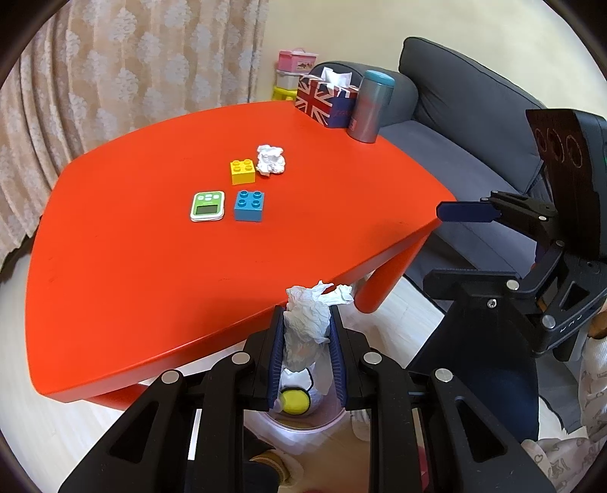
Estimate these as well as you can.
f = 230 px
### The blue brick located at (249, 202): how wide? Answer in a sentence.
To fit around the blue brick located at (249, 202), the fingers should spread 3.2 cm.

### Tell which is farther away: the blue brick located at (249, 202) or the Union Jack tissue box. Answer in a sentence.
Looking at the blue brick located at (249, 202) and the Union Jack tissue box, the one further back is the Union Jack tissue box.

